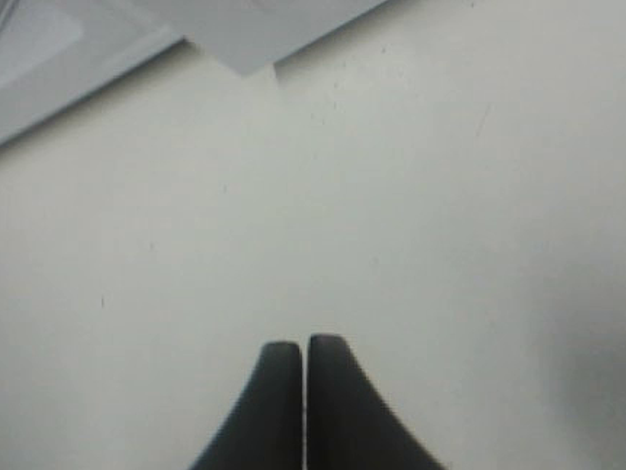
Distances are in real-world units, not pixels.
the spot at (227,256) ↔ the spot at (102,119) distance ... 10.0 cm
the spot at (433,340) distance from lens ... 22.7 cm
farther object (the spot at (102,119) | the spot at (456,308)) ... the spot at (102,119)
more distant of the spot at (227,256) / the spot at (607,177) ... the spot at (227,256)
